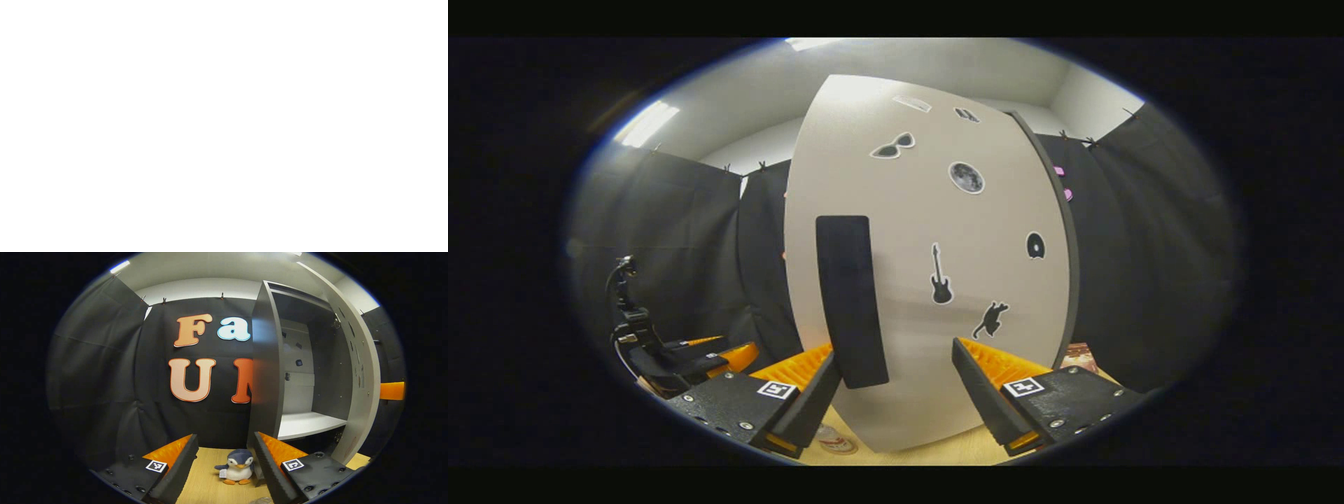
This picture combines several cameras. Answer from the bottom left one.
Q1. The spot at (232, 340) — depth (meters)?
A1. 0.794 m from the camera.

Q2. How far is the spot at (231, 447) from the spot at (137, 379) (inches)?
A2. roughly 34.1 in

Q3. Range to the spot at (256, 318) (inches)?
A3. Somewhere near 20.8 in.

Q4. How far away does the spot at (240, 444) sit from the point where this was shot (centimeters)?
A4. Roughly 69.9 cm from the viewpoint.

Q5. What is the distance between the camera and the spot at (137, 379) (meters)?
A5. I'd say 0.729 m.

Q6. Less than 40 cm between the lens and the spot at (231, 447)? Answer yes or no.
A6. No.

